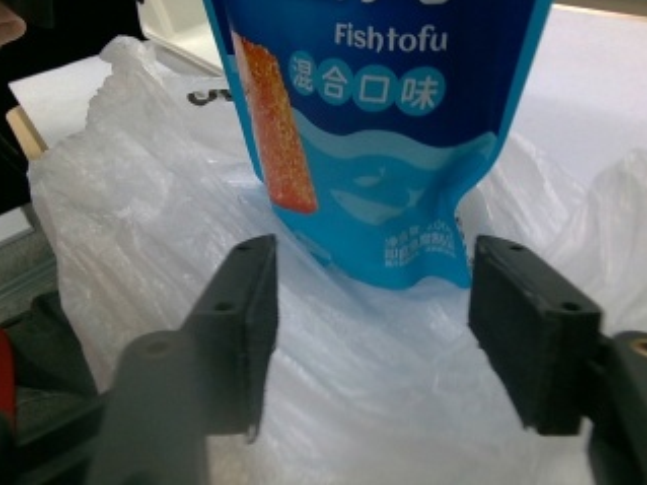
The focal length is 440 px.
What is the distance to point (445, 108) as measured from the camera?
0.471 feet

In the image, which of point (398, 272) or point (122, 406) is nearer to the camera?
point (122, 406)

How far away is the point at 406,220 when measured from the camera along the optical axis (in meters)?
0.18

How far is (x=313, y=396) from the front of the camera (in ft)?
0.58

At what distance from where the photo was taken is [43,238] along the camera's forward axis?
1454 millimetres

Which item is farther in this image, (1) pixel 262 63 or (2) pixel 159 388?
(1) pixel 262 63

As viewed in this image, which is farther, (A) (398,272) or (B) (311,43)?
(A) (398,272)

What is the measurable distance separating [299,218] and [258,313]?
14.1cm

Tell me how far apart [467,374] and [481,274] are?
93 mm

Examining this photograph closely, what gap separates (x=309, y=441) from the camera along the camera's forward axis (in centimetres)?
16.5

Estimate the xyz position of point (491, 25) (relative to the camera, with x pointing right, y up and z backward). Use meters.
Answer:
(0.049, 0.063, -0.125)

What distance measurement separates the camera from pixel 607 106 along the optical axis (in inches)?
12.07

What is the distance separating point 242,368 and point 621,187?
0.772 ft

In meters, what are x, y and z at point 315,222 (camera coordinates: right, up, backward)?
(-0.004, 0.010, -0.211)

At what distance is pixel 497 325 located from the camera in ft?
0.29

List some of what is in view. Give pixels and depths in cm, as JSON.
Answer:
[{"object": "bag", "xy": [159, 232], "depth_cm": 24.8}, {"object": "pouch", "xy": [374, 120], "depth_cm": 15.4}]

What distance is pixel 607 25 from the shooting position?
408 mm

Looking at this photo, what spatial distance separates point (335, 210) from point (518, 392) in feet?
0.41
